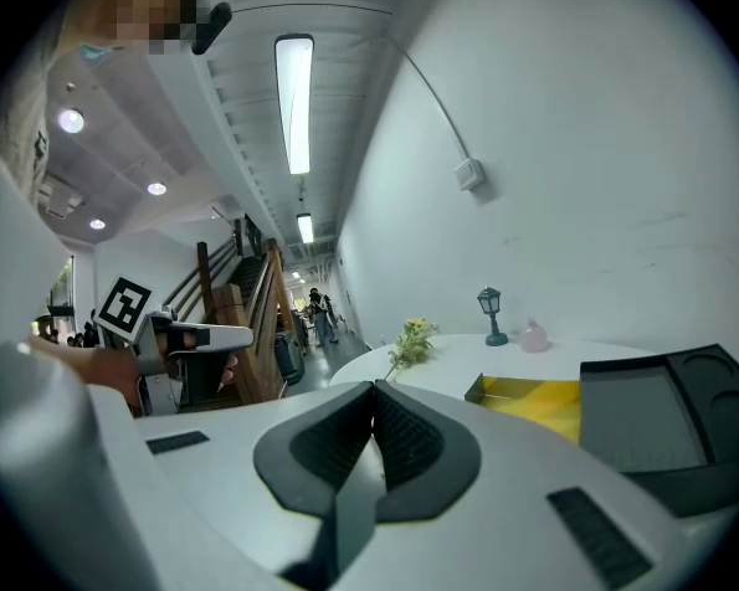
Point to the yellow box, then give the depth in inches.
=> (527, 396), 10.0 inches
